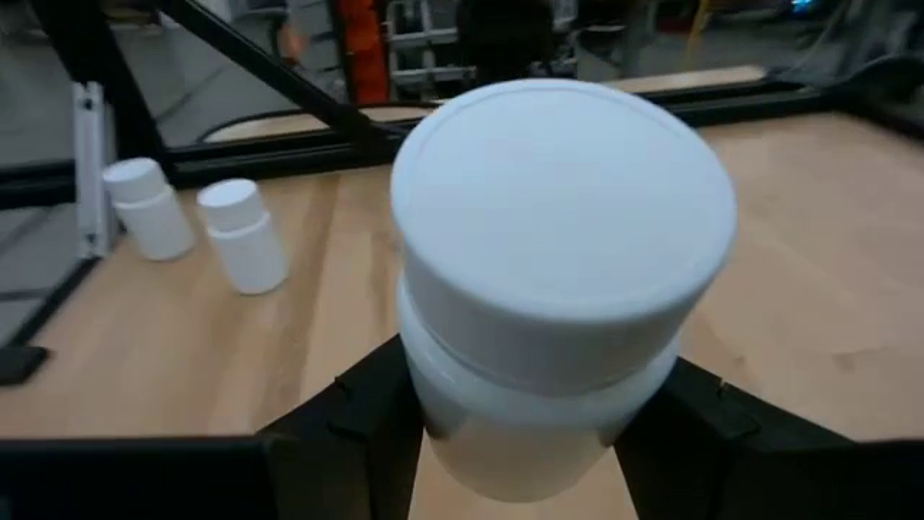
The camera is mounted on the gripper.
In a mirror-image copy of the picture, is the cap at (563, 195) farther right than the bottle at (146, 202)?
no
If a plate must go to the left of both the cap at (563, 195) and the bottle at (146, 202) in the image, which one must it go beside, the bottle at (146, 202) or the cap at (563, 195)?
the bottle
In a depth map coloured red for near and blue for far, would the cap at (563, 195) be redder than the bottle at (146, 202)?
yes
